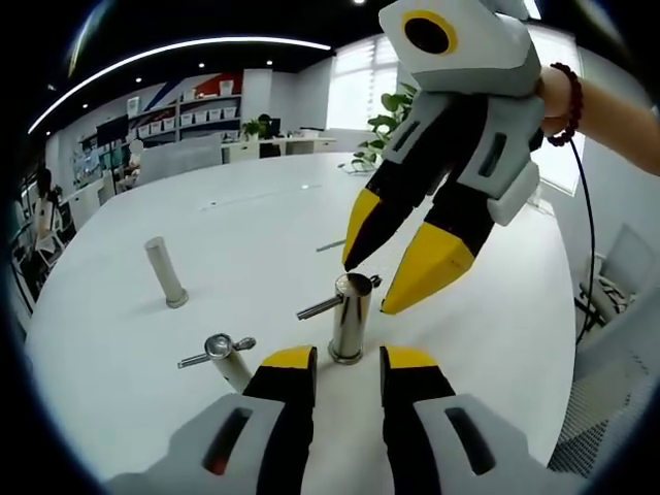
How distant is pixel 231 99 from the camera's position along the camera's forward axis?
11.437 feet

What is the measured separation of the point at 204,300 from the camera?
0.558 ft

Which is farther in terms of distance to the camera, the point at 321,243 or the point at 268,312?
the point at 321,243

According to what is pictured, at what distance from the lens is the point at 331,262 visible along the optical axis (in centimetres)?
24.1

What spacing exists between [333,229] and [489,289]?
223 mm

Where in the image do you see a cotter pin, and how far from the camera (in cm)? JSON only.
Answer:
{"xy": [197, 360], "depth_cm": 6.9}

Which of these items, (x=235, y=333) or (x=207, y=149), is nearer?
(x=235, y=333)

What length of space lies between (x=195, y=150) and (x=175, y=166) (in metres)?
0.12

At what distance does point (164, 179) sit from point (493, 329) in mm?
1072

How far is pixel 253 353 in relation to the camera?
0.14 m

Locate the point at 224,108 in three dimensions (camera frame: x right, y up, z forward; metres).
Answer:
(-2.625, 3.124, 3.479)

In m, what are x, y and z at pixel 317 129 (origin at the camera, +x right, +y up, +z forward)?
(-0.482, 2.167, 3.426)

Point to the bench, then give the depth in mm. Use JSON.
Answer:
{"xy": [238, 206], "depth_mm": 370}

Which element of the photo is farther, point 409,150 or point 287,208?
point 287,208

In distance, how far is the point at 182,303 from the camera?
0.521ft

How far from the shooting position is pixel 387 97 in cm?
64.0

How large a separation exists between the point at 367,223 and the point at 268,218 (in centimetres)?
25.5

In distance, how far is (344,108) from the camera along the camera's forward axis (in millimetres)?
3246

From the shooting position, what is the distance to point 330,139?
2.94 meters
